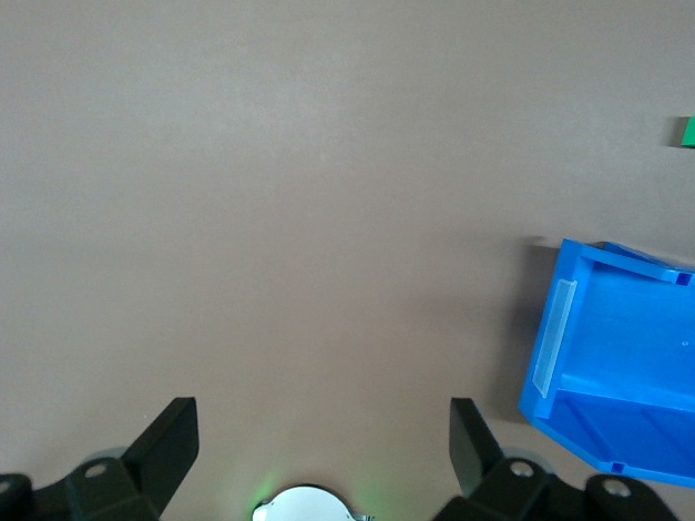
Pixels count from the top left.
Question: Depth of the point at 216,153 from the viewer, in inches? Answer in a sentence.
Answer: The point at 216,153 appears at a camera distance of 23.3 in.

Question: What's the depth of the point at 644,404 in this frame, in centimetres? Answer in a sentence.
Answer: In camera coordinates, the point at 644,404 has a depth of 59.7 cm.

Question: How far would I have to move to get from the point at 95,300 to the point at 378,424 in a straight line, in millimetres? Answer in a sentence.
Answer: Between the point at 95,300 and the point at 378,424, the distance is 476 mm.

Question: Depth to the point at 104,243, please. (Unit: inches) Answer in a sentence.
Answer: The point at 104,243 sits 25.2 in from the camera.

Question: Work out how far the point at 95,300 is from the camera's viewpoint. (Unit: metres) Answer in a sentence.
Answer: From the viewpoint of this photo, the point at 95,300 is 0.663 m away.

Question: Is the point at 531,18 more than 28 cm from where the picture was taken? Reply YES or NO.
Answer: YES

